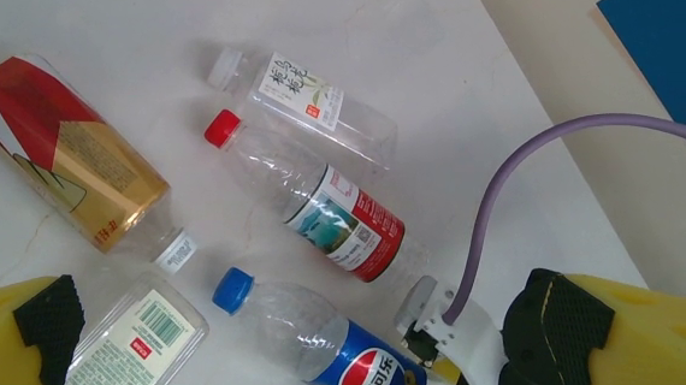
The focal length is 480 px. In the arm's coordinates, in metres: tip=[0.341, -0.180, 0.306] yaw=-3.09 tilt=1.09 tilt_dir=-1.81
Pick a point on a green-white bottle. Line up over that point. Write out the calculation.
Green-white bottle: at (131, 345)
Spot straight below the gripper: (115, 378)
Offset right in the image ≈ 0.006 m
Offset up in the image ≈ 0.017 m
Image right, in the arm's axes = (cos(yaw), sin(yaw)) = (cos(-3.09), sin(-3.09)) = (-0.999, -0.052)
Image up, in the arm's axes = (-sin(yaw), cos(yaw)) = (0.052, -0.999)
Move = offset right × image right + offset up × image up = 0.006 × (-0.999, -0.052) + 0.017 × (0.052, -0.999) = (-0.005, -0.017) m
Target = tip + move = (0.341, -0.180) + (-0.005, -0.017) = (0.336, -0.197) m
Distance to move = √((-0.005)² + (-0.017)²) = 0.018 m
Already lined up (within 0.02 m)? 0.018 < 0.02, so yes
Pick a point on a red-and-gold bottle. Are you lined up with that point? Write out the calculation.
Red-and-gold bottle: at (60, 147)
Spot straight below the gripper: (115, 378)
Offset right in the image ≈ -0.059 m
Offset up in the image ≈ 0.129 m
Image right, in the arm's axes = (cos(yaw), sin(yaw)) = (cos(-3.09), sin(-3.09)) = (-0.999, -0.052)
Image up, in the arm's axes = (-sin(yaw), cos(yaw)) = (0.052, -0.999)
Move = offset right × image right + offset up × image up = -0.059 × (-0.999, -0.052) + 0.129 × (0.052, -0.999) = (0.066, -0.126) m
Target = tip + move = (0.341, -0.180) + (0.066, -0.126) = (0.407, -0.306) m
Distance to move = √(0.066² + (-0.126)²) = 0.142 m
Lined up (within 0.02 m)? 0.142 ≥ 0.02, so no
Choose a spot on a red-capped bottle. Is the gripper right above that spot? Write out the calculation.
Red-capped bottle: at (319, 202)
Spot straight below the gripper: (115, 378)
Offset right in the image ≈ 0.137 m
Offset up in the image ≈ 0.134 m
Image right, in the arm's axes = (cos(yaw), sin(yaw)) = (cos(-3.09), sin(-3.09)) = (-0.999, -0.052)
Image up, in the arm's axes = (-sin(yaw), cos(yaw)) = (0.052, -0.999)
Move = offset right × image right + offset up × image up = 0.137 × (-0.999, -0.052) + 0.134 × (0.052, -0.999) = (-0.130, -0.141) m
Target = tip + move = (0.341, -0.180) + (-0.130, -0.141) = (0.211, -0.321) m
Distance to move = √((-0.130)² + (-0.141)²) = 0.192 m
Lined up (within 0.02 m)? 0.192 ≥ 0.02, so no
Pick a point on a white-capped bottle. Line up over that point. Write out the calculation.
White-capped bottle: at (307, 101)
Spot straight below the gripper: (115, 378)
Offset right in the image ≈ 0.127 m
Offset up in the image ≈ 0.233 m
Image right, in the arm's axes = (cos(yaw), sin(yaw)) = (cos(-3.09), sin(-3.09)) = (-0.999, -0.052)
Image up, in the arm's axes = (-sin(yaw), cos(yaw)) = (0.052, -0.999)
Move = offset right × image right + offset up × image up = 0.127 × (-0.999, -0.052) + 0.233 × (0.052, -0.999) = (-0.115, -0.239) m
Target = tip + move = (0.341, -0.180) + (-0.115, -0.239) = (0.226, -0.419) m
Distance to move = √((-0.115)² + (-0.239)²) = 0.265 m
Already lined up (within 0.02 m)? 0.265 ≥ 0.02, so no
